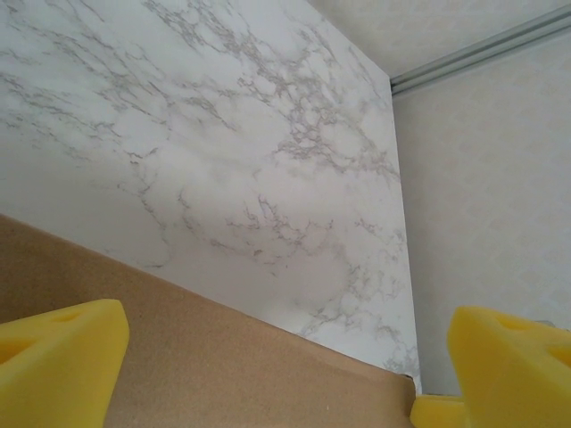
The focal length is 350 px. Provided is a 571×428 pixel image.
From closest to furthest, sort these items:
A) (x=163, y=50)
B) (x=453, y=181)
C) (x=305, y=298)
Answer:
(x=163, y=50), (x=305, y=298), (x=453, y=181)

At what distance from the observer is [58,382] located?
69 millimetres

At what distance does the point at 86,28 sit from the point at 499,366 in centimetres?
33.5

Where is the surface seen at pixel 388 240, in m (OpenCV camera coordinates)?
(0.188, 0.050, 0.630)

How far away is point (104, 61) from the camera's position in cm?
27.9

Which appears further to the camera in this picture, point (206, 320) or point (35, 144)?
point (35, 144)

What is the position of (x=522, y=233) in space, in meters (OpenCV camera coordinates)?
(0.430, 0.037, 0.624)

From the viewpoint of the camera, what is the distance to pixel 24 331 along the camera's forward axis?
73mm

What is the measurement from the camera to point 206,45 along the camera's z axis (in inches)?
14.42

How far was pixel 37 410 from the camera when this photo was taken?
0.064 m

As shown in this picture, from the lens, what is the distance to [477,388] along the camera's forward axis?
0.267ft

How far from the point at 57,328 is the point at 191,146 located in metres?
0.275

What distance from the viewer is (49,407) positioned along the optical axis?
6.7 cm

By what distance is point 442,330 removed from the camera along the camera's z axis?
0.693m

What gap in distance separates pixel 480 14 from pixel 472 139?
22.4 cm

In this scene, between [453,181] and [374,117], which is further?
[453,181]

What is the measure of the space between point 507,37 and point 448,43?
0.104 metres

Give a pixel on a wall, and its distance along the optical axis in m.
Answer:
(491, 178), 0.669 m
